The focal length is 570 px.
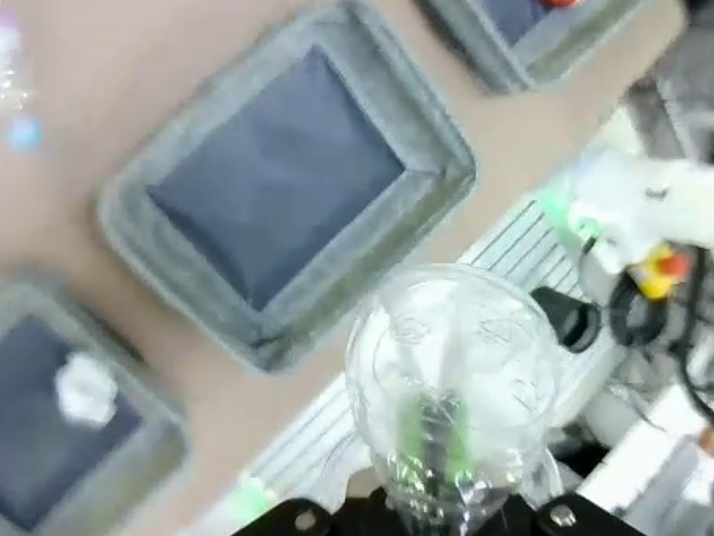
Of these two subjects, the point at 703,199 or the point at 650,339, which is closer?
the point at 703,199

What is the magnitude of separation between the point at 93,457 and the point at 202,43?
15.89 inches

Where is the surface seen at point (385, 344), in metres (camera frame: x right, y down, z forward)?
(0.006, 0.017, 0.124)

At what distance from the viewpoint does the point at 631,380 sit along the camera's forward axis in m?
0.979

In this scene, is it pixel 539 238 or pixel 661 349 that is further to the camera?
pixel 661 349

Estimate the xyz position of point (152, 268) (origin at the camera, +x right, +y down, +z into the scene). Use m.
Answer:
(-0.161, 0.000, 0.431)

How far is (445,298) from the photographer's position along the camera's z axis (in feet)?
0.419

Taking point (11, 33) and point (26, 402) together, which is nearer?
point (11, 33)

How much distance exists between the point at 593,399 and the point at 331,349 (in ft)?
2.088

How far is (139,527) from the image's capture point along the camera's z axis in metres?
0.550

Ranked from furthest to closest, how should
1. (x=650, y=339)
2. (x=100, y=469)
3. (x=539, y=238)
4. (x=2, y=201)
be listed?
(x=650, y=339) → (x=539, y=238) → (x=100, y=469) → (x=2, y=201)

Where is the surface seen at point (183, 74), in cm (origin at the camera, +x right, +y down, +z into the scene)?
(-15.4, -16.9, 46.8)

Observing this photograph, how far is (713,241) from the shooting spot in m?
0.586

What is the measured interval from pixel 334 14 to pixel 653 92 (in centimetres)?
192.1

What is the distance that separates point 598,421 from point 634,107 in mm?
1413

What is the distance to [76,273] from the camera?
46.9 centimetres

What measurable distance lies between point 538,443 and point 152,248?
1.409 feet

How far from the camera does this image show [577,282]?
2.933 feet

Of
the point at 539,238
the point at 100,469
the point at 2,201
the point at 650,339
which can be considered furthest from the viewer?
the point at 650,339

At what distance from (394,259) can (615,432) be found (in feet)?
2.271

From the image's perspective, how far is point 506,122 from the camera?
24.05 inches

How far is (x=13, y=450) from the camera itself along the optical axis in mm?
469

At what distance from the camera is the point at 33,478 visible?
482mm
